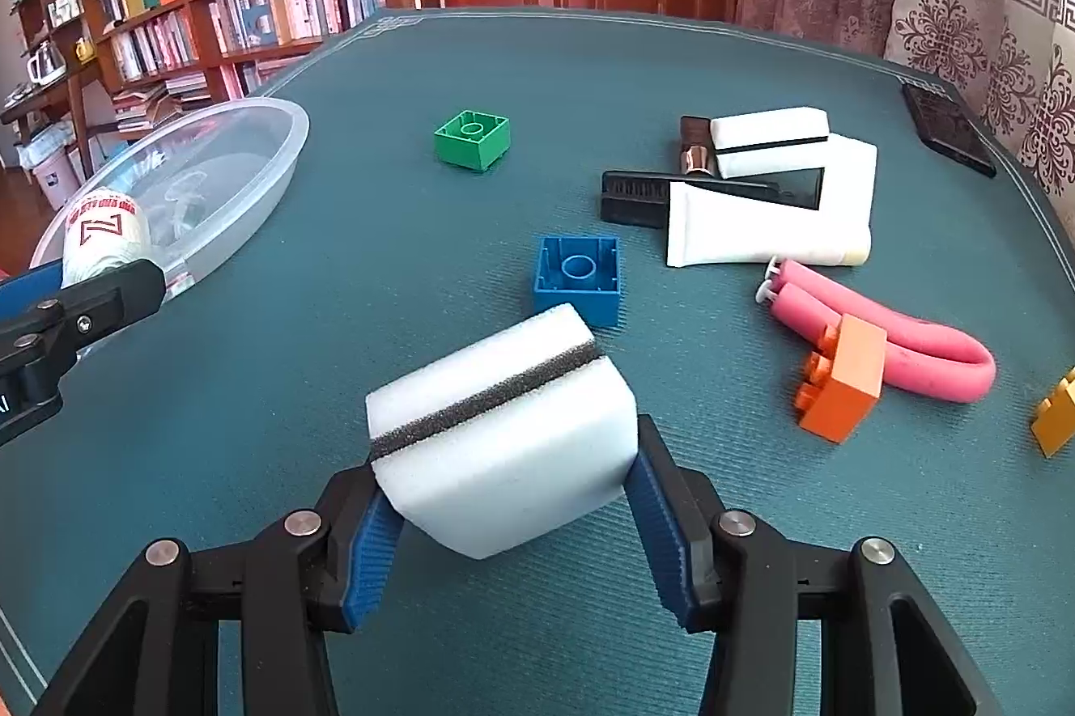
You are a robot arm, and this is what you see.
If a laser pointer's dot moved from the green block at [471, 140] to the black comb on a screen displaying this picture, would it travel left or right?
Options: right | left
right
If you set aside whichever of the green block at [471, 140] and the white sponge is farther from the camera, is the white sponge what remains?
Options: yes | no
yes
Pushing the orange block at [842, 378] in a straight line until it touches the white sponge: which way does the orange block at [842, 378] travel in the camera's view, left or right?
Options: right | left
left
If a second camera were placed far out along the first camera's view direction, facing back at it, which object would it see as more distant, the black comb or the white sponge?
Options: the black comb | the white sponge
the white sponge
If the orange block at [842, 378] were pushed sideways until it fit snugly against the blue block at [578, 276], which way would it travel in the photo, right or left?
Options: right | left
left
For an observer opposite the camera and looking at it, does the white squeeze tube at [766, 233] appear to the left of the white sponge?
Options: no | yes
yes
